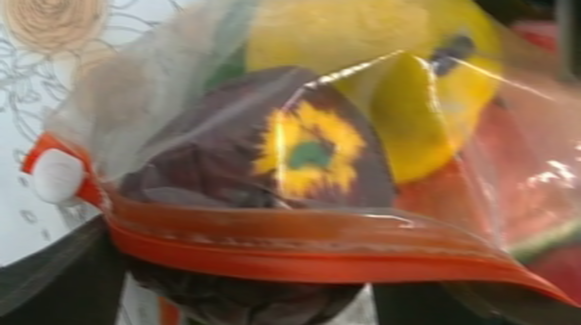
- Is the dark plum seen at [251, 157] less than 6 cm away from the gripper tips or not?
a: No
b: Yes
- b: Yes
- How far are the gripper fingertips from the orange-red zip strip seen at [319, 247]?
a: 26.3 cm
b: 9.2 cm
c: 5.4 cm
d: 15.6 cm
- c: 5.4 cm
